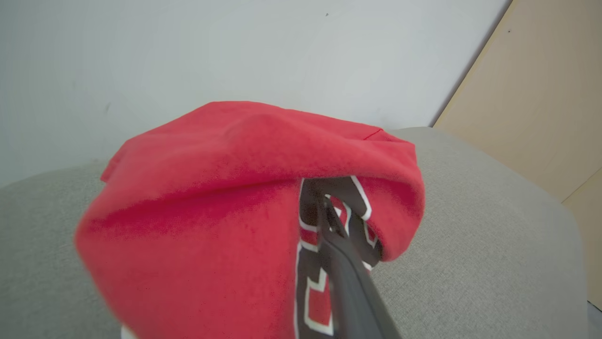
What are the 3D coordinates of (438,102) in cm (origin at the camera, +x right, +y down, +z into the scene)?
(53.4, -33.0, 87.1)

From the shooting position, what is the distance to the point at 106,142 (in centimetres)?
35.6

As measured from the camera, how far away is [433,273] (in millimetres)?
208

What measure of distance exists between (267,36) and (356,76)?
0.26m

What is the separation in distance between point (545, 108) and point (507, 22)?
315mm

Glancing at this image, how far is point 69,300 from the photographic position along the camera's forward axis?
0.14 metres

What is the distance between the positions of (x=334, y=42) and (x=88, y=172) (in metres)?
0.47

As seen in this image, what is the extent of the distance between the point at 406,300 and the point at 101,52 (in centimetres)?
44.9

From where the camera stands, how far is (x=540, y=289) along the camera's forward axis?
22.8cm

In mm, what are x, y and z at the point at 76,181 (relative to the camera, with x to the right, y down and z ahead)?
(-225, -7, 223)

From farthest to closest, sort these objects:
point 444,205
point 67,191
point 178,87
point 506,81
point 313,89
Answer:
point 506,81 > point 313,89 > point 178,87 > point 444,205 > point 67,191

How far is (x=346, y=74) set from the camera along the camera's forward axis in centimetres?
53.5

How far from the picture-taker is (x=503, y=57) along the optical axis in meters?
0.74

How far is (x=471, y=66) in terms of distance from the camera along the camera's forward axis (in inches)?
32.77

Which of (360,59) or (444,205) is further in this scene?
(360,59)

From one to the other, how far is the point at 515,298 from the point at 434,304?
10.3 centimetres

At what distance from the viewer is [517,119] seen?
765 mm

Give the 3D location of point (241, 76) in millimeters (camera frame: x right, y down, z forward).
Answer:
(-104, -200, 407)

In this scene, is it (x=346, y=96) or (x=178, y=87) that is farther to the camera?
(x=346, y=96)

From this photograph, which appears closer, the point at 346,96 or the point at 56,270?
the point at 56,270

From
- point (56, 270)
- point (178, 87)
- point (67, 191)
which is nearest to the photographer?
point (56, 270)

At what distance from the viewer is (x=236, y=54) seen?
1.244 ft

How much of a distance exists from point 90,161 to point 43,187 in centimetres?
17.3
